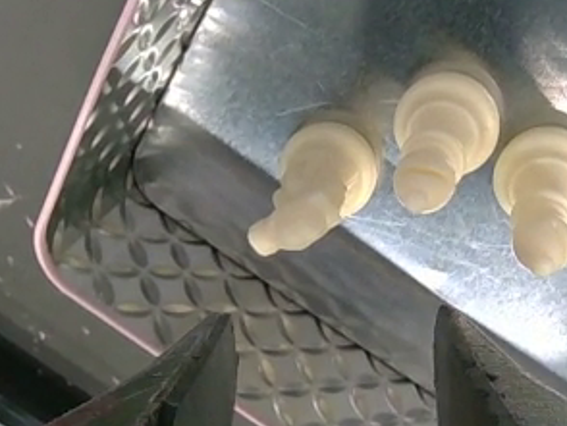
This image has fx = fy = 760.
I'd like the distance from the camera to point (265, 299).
21.2 cm

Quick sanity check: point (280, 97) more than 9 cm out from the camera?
yes

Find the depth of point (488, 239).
18.9 cm

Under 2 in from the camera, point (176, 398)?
no

